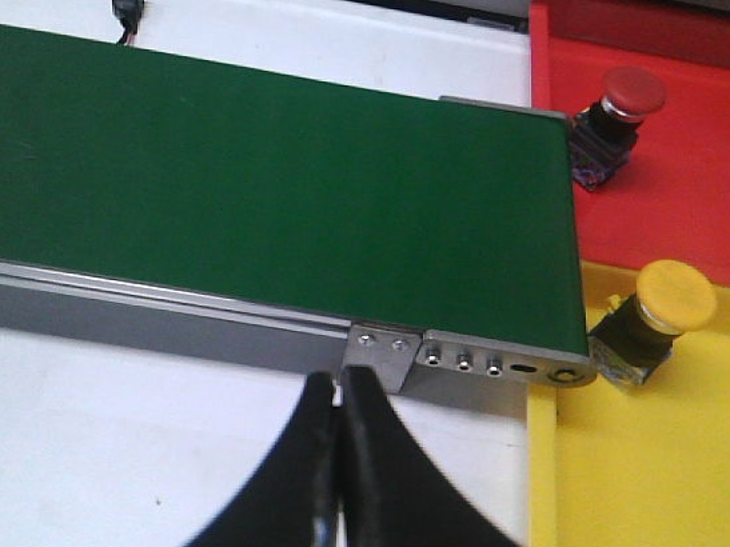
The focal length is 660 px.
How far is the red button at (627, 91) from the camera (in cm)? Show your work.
Real span ≈ 3.5 cm
Edge pixels: (605, 91), (665, 91)
Span in the image = 665 - 605 = 60 px
Depth = focal length · real span / span in the image = 660 · 3.5 / 60 = 38.5 cm
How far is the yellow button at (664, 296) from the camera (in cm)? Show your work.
Real span ≈ 3.7 cm
Edge pixels: (637, 296), (715, 296)
Span in the image = 715 - 637 = 78 px
Depth = focal length · real span / span in the image = 660 · 3.7 / 78 = 31.3 cm
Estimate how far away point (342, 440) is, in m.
0.089
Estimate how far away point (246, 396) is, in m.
0.342
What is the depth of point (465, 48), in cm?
51.5
